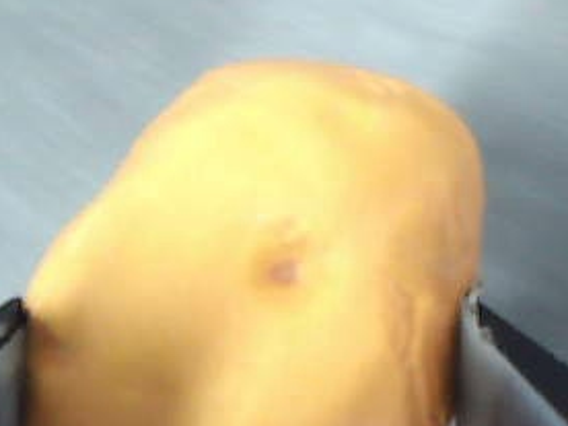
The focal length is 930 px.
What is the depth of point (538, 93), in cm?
27.8
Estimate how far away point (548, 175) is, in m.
0.273
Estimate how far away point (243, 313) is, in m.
0.115
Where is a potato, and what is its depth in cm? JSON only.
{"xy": [245, 311], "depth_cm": 11.5}
